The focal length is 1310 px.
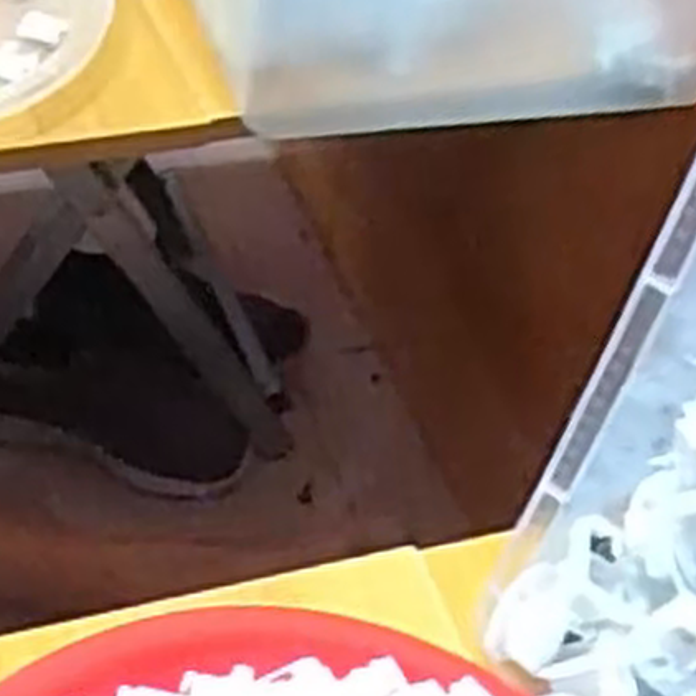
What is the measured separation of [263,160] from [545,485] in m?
1.01

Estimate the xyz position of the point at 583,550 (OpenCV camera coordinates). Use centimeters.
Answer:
(7.0, 6.0, 41.2)

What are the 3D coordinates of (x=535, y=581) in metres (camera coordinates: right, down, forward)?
(0.056, 0.069, 0.410)

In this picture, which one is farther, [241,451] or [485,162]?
[485,162]

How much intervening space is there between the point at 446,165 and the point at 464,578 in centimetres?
93.6

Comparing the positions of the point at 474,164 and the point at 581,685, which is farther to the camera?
the point at 474,164

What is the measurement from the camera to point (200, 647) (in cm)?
39.5

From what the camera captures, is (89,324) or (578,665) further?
(89,324)

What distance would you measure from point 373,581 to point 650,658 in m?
0.10

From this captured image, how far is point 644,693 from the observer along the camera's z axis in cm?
39.9

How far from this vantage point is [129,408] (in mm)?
1068

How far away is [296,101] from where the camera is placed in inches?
24.58

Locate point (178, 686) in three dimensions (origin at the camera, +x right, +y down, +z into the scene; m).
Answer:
(-0.049, 0.098, 0.390)

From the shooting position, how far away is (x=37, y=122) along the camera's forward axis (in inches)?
22.60

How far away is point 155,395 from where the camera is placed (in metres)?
1.07

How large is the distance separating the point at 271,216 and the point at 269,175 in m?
0.04

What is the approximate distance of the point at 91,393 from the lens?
105.9cm

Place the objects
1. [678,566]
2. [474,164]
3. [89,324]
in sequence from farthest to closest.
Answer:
[474,164] > [89,324] > [678,566]

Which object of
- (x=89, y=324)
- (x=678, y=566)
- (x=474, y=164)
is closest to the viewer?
(x=678, y=566)

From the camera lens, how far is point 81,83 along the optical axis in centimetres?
59.7

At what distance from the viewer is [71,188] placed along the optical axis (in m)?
0.81

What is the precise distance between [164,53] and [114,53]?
2.5cm

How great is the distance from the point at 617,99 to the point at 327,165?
714 mm
